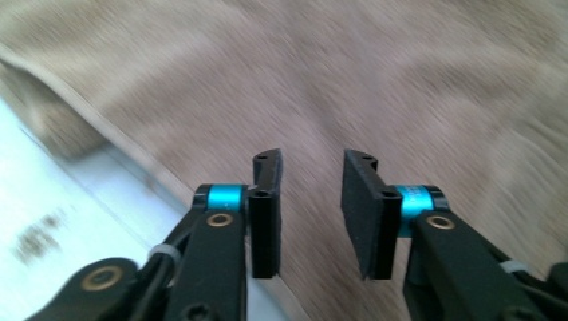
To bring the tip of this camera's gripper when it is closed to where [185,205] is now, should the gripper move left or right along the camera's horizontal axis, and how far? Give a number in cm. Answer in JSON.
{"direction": "left", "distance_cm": 5.3}

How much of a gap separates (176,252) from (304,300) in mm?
73

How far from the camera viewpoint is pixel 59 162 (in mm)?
157

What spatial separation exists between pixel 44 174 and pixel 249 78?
12.3 cm

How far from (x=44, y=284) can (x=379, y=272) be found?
142 mm

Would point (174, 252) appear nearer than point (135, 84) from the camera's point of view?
Yes

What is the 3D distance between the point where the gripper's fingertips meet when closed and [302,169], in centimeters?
3.5

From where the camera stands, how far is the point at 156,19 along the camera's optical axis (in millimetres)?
182

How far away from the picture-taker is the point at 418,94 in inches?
6.63

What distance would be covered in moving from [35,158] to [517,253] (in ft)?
0.77

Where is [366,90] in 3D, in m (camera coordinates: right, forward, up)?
(0.048, 0.170, 0.041)

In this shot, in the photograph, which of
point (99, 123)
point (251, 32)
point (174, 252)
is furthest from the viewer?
point (251, 32)

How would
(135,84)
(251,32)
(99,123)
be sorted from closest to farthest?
(99,123) → (135,84) → (251,32)

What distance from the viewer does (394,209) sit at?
0.239ft

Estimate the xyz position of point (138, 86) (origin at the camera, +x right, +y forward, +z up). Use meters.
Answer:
(-0.080, 0.158, 0.041)

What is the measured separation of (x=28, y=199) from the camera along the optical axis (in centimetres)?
14.7

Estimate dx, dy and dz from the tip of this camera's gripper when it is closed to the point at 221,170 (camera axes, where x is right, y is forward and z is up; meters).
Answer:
(-0.039, 0.025, 0.003)

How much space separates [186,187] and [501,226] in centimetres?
13.6

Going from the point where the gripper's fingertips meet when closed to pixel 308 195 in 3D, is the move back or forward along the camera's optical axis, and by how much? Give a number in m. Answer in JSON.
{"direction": "forward", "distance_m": 0.028}

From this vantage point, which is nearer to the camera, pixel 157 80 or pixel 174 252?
pixel 174 252

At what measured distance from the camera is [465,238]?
64 mm

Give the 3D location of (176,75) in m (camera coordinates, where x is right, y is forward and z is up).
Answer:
(-0.061, 0.165, 0.048)

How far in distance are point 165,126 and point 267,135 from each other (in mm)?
52

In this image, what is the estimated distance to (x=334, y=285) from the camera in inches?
4.82

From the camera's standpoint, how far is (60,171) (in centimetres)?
15.4

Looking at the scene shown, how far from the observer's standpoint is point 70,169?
155 millimetres
